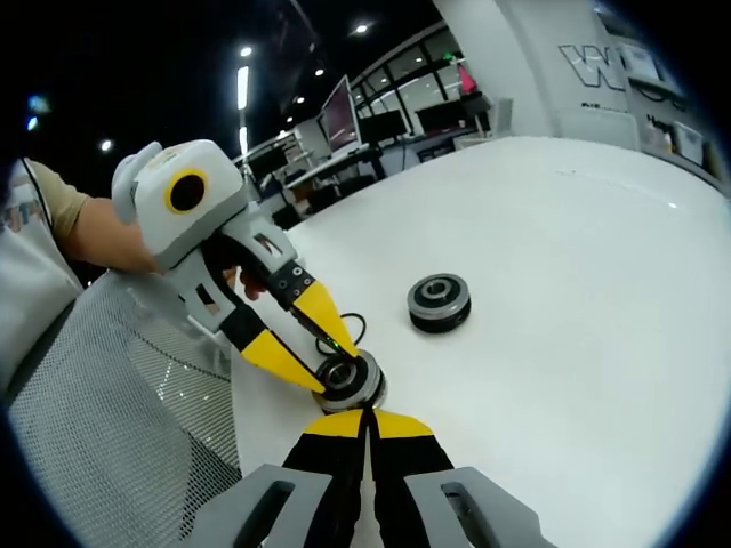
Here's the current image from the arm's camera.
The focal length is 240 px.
true distance the spot at pixel <267, 385> to the spot at pixel <427, 87> = 382.9 cm
depth at the spot at pixel <546, 288> = 14.0 cm
depth at the spot at pixel <267, 385> = 17.0 cm
the spot at pixel <473, 295> depth estimate = 16.7 cm
3D dist the spot at pixel <546, 288> to the spot at pixel <399, 305> = 11.6 cm
est. distance the spot at pixel <367, 169> to the spot at pixel <491, 115> = 129.8 cm
farther from lens, the spot at pixel <491, 115> or the spot at pixel <399, 305> = The spot at pixel <491, 115>
estimated depth of the spot at pixel <427, 87> = 244.5 cm
